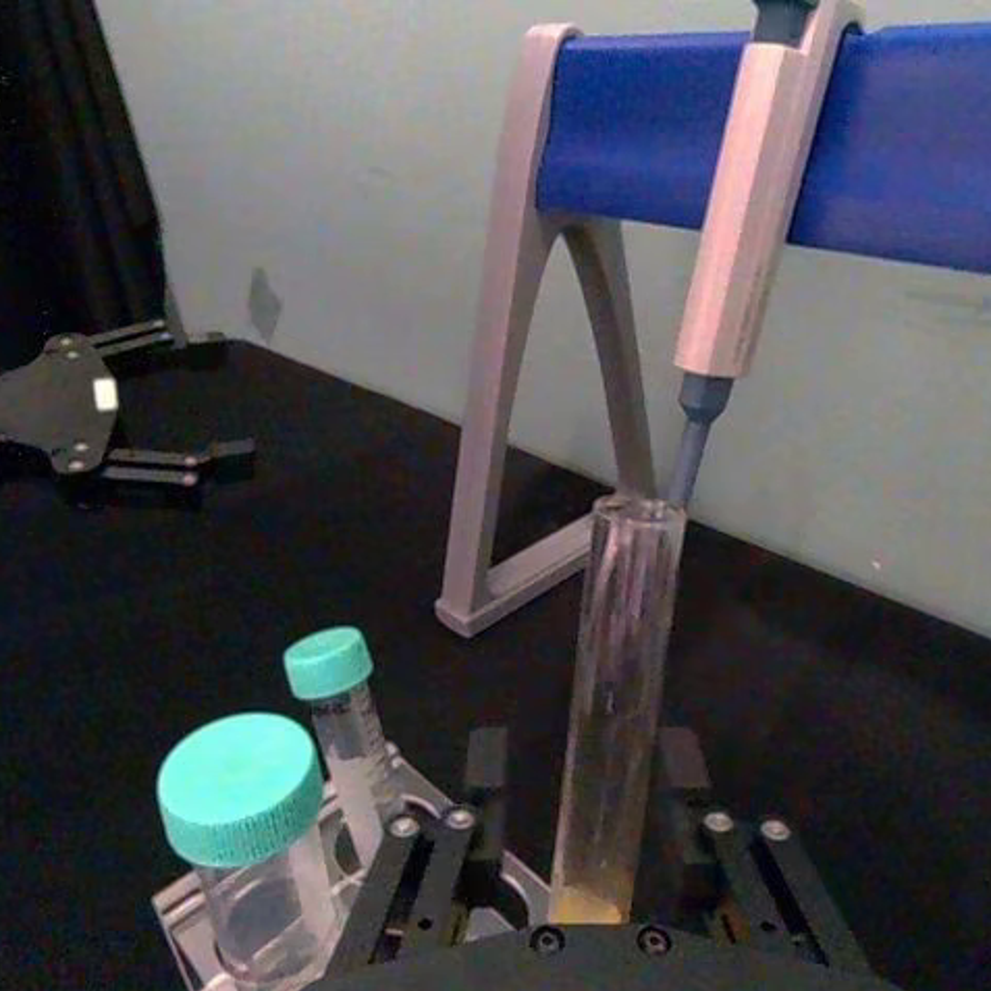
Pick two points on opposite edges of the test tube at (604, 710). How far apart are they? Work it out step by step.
Real size ≈ 1.7 cm
Endpoints: (572, 706), (657, 717)
Apparent size = √((657 - 572)² + (717 - 706)²) = 86 px
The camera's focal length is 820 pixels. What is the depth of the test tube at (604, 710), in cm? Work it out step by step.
Depth = focal length · real size / apparent size = 820 · 1.7 / 86 = 16.2 cm
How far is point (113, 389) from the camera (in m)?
0.356
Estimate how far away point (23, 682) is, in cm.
39.1
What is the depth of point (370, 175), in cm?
62.3
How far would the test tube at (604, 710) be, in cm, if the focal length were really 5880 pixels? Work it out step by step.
Depth = focal length · real size / apparent size = 5880 · 1.7 / 86 = 116.2 cm
